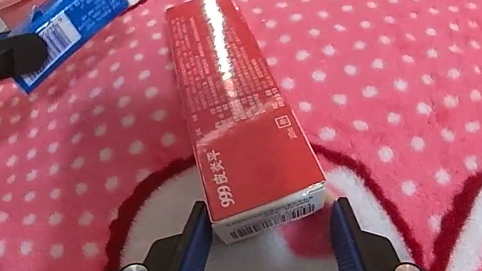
Q: Tell me how far it is between the long red box at (231, 99) and the pack at (87, 5).
A) 303 millimetres
B) 136 millimetres
C) 91 millimetres
D) 203 millimetres
A: C
Q: Any idea how wide the long red box at (231, 99) is?
A) 38 millimetres
B) 9 millimetres
C) 18 millimetres
D) 4 millimetres
A: A
